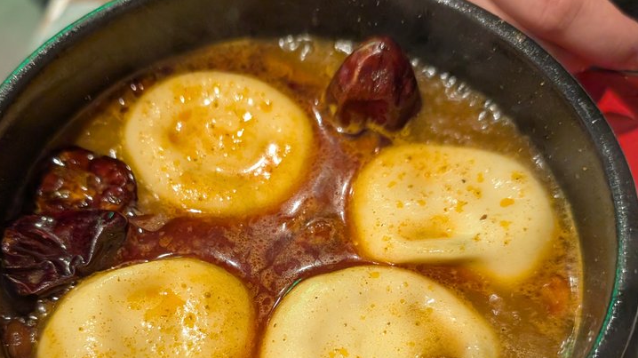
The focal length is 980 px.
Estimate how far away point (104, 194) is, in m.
0.250
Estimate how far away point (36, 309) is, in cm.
23.9
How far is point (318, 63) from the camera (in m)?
0.281
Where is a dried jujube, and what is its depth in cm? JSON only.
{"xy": [59, 248], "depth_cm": 23.5}
